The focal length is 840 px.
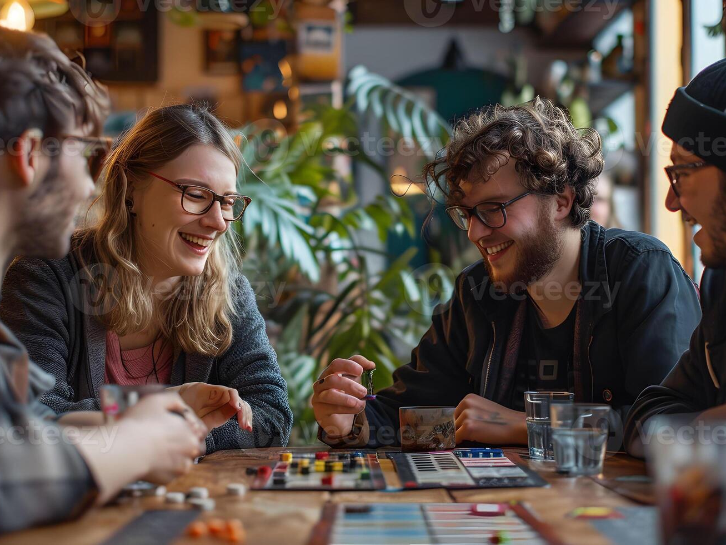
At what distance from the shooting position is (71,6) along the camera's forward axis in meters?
5.55

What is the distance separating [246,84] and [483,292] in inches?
153

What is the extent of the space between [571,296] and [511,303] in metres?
0.15

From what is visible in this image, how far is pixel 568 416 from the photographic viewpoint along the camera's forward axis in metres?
1.33

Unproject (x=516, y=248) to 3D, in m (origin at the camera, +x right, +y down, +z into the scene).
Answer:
(0.37, -0.06, 2.00)

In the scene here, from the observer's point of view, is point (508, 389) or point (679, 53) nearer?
point (508, 389)

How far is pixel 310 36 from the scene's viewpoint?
13.9 ft

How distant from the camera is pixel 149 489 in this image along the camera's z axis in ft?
3.84

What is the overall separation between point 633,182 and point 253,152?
256 cm

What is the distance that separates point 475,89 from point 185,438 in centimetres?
594

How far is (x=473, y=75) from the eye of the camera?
670cm

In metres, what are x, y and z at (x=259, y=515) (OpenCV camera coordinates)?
(-0.13, 0.30, 1.04)

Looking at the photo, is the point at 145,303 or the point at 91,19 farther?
the point at 91,19

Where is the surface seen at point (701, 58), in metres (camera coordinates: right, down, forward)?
(1.34, -0.84, 3.27)

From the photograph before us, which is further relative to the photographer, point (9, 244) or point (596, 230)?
point (596, 230)

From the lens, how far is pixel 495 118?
7.23 feet

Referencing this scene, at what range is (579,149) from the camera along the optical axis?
2201 mm

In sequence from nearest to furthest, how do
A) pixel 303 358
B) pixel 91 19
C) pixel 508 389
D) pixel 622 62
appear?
pixel 508 389, pixel 303 358, pixel 622 62, pixel 91 19

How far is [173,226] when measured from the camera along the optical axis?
2089mm

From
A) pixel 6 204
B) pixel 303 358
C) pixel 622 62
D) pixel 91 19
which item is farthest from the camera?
pixel 91 19

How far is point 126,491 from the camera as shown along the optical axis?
3.77 ft

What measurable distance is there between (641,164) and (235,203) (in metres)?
3.36

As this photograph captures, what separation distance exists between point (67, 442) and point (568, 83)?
510 cm
